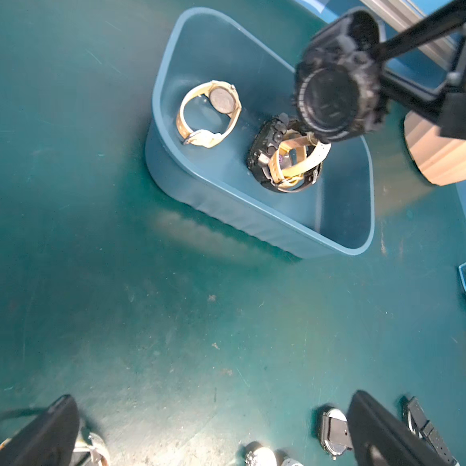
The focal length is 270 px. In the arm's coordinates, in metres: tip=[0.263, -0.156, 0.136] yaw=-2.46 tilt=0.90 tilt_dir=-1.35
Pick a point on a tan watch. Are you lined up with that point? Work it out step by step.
Tan watch: at (219, 91)
Where the gripper would land if lowered straight down: (130, 361)
Offset right in the image: about 0.058 m
Offset up in the image: about 0.234 m
Image right, in the arm's axes = (cos(yaw), sin(yaw)) = (cos(-2.46), sin(-2.46)) = (-0.777, -0.630)
Image up, in the arm's axes = (-sin(yaw), cos(yaw)) = (0.630, -0.777)
Move = offset right * image right + offset up * image up = 0.058 * (-0.777, -0.630) + 0.234 * (0.630, -0.777) = (0.102, -0.218) m
New position = tip + move = (0.263, -0.156) + (0.102, -0.218) = (0.365, -0.374) m
Distance to move = sqrt(0.102^2 + (-0.218)^2) = 0.241 m
Lined up (within 0.02 m)? 0.241 >= 0.02, so no
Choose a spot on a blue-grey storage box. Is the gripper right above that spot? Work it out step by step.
Blue-grey storage box: at (318, 221)
Where the gripper would land if lowered straight down: (130, 361)
Offset right in the image: about 0.210 m
Offset up in the image: about 0.138 m
Image right, in the arm's axes = (cos(yaw), sin(yaw)) = (cos(-2.46), sin(-2.46)) = (-0.777, -0.630)
Image up, in the arm's axes = (-sin(yaw), cos(yaw)) = (0.630, -0.777)
Move = offset right * image right + offset up * image up = 0.210 * (-0.777, -0.630) + 0.138 * (0.630, -0.777) = (-0.076, -0.240) m
New position = tip + move = (0.263, -0.156) + (-0.076, -0.240) = (0.187, -0.396) m
Distance to move = sqrt((-0.076)^2 + (-0.240)^2) = 0.252 m
Lined up (within 0.02 m)? 0.252 >= 0.02, so no
